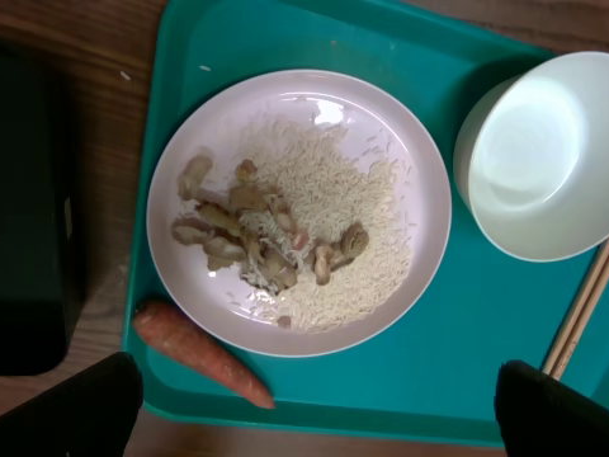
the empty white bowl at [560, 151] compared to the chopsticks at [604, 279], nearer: the empty white bowl
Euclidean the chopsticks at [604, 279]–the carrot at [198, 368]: 31 cm
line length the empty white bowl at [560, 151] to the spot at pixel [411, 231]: 11 cm
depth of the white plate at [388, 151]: 25 cm
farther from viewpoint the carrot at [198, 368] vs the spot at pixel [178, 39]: the carrot at [198, 368]
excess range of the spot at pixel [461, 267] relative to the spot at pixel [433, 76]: 5 cm
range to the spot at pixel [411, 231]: 27 cm
